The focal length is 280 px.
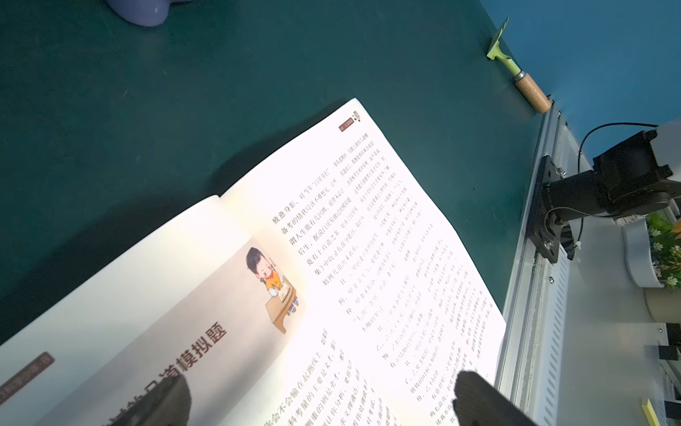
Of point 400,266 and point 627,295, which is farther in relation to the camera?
point 627,295

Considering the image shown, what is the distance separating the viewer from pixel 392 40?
0.313m

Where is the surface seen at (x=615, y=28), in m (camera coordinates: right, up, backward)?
(0.454, 0.288, -0.481)

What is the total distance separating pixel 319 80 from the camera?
0.772ft

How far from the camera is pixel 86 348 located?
0.336ft

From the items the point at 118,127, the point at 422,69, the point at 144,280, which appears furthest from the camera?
the point at 422,69

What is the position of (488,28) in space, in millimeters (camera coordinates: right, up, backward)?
(255, 301, -490)

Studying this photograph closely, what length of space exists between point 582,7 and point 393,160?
492 mm

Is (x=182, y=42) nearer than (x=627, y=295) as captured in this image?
Yes

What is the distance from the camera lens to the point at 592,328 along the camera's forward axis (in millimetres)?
449

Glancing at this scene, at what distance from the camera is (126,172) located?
0.142m

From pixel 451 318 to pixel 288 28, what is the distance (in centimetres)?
28.0

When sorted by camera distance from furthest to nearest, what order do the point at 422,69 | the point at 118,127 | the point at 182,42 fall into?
the point at 422,69 → the point at 182,42 → the point at 118,127

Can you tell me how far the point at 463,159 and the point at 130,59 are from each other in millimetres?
333

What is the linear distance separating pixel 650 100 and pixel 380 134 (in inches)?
24.09

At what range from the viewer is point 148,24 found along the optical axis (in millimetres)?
162

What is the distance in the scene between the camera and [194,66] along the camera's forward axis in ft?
0.574

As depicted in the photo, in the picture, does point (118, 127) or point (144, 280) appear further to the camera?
point (118, 127)

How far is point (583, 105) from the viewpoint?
583mm

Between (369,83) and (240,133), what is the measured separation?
0.148 metres

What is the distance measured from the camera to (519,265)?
14.29 inches

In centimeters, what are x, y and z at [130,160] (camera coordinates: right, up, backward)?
(-11.6, 2.7, -14.4)

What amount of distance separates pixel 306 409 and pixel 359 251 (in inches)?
3.95
